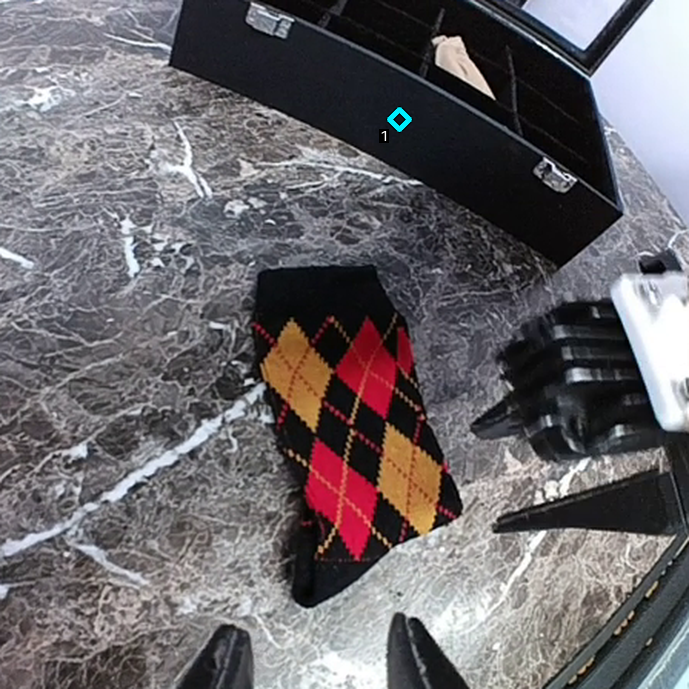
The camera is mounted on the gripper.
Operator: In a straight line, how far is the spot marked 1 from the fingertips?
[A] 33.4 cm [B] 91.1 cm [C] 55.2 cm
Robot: A
